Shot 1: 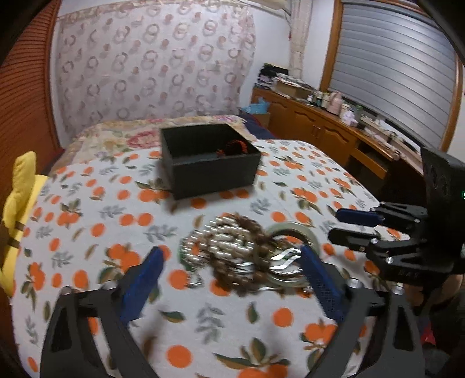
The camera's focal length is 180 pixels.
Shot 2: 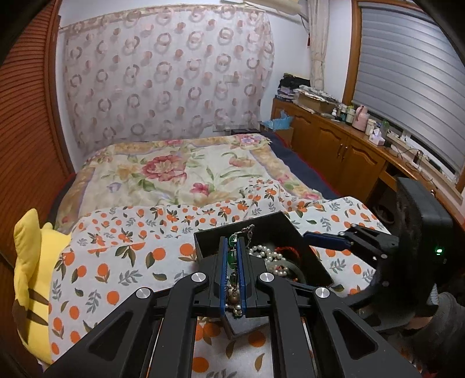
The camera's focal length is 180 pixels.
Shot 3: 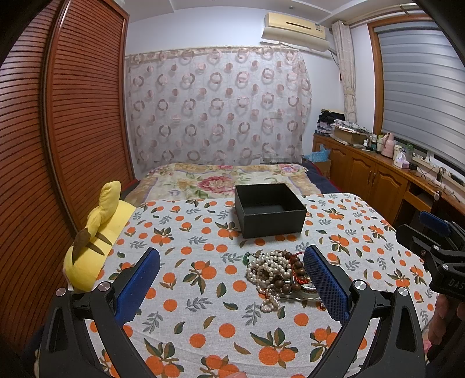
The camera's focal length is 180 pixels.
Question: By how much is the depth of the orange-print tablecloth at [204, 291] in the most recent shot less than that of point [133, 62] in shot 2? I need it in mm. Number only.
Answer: 907

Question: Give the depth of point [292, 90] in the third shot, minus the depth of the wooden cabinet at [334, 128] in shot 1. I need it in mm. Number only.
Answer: 632

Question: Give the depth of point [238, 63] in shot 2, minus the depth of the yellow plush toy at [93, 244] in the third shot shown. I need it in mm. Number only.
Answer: 1111

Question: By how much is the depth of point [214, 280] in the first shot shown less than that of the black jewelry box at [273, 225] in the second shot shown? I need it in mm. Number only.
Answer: 93

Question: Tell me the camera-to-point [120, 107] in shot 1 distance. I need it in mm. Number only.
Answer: 1487

